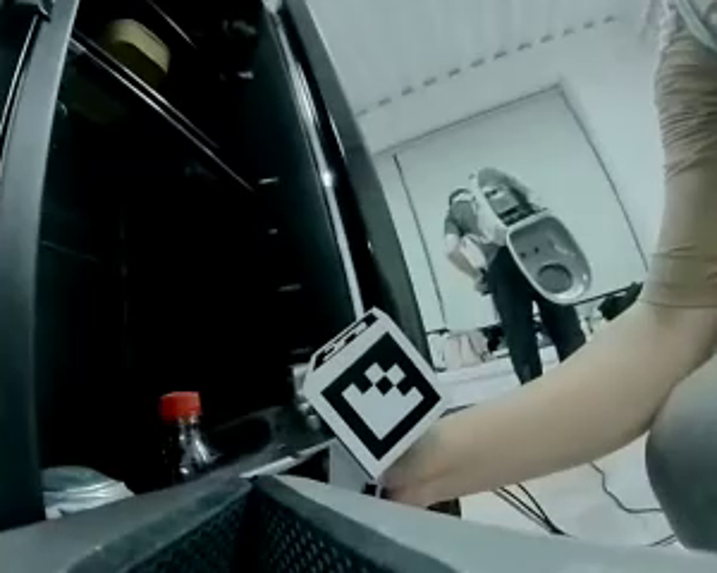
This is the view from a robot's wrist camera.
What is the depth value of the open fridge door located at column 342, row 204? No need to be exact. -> Approx. 42 cm
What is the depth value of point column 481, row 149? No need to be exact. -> Approx. 343 cm
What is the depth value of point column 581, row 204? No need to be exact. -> Approx. 313 cm
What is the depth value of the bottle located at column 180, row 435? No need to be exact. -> Approx. 21 cm
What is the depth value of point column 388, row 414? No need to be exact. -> Approx. 19 cm
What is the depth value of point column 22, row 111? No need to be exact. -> Approx. 7 cm
